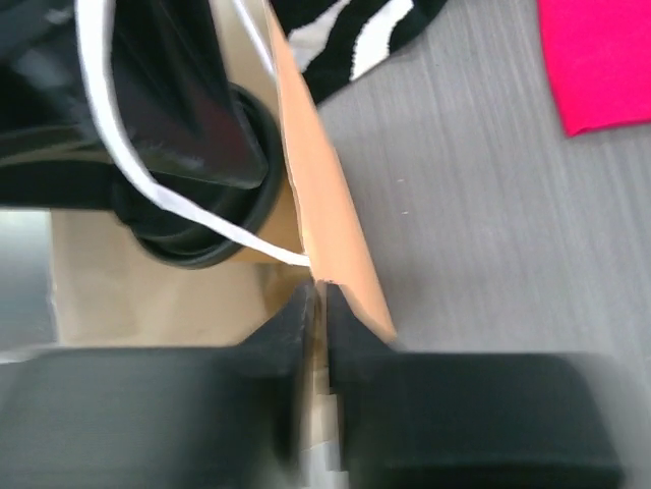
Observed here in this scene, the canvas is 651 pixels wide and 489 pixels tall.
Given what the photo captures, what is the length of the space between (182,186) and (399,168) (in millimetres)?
295

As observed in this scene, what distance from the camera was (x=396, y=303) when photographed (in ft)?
1.347

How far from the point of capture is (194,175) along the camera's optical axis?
126mm

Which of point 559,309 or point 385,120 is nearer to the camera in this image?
point 559,309

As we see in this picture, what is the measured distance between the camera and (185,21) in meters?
0.117

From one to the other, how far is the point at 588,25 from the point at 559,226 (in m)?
0.195

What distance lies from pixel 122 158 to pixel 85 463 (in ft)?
0.268

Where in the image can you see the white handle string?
[203, 219]

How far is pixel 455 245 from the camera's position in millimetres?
406

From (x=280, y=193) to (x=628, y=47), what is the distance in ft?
1.306

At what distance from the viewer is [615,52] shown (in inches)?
14.71

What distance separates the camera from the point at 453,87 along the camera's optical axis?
41.8 cm

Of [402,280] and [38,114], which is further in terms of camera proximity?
[402,280]

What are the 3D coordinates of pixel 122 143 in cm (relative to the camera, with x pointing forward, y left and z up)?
(9.0, 4.7, 2.3)

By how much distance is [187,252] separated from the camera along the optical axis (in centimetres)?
17.4

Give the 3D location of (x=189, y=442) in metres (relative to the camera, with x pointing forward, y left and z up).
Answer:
(0.037, 0.013, -0.018)

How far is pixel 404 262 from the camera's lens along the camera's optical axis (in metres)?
0.412
